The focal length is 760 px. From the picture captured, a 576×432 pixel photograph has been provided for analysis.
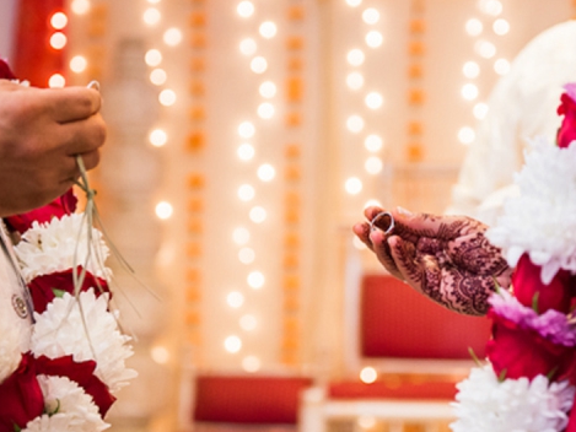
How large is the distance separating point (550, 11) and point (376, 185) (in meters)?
1.29

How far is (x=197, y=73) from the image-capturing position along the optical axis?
4196 millimetres

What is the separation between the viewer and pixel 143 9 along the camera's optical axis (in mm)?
4094

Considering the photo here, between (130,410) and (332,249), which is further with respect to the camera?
(332,249)

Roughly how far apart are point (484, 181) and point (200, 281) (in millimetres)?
2675

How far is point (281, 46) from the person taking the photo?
166 inches

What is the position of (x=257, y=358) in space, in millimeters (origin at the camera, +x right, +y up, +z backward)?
(-167, -777, -4118)

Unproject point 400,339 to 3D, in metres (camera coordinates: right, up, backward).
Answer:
(0.48, -0.53, -3.26)

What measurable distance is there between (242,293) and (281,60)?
1.30 m

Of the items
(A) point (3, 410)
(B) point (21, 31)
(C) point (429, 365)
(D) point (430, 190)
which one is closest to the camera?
(A) point (3, 410)

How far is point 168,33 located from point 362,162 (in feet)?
4.19

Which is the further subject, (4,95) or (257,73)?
(257,73)

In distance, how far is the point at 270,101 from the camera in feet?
13.8

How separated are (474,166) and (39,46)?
1804 mm

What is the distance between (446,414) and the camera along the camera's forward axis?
271 cm

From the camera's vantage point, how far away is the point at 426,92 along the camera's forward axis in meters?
4.15

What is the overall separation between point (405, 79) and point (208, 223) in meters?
1.34

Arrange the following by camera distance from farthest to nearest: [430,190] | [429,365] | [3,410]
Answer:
[430,190] → [429,365] → [3,410]

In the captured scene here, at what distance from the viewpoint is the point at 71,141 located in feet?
2.00

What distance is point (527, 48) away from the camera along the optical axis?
165cm

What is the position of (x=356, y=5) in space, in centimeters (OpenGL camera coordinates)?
(38, 115, -418)

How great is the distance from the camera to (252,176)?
4.17 m

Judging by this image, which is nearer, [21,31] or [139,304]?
[21,31]
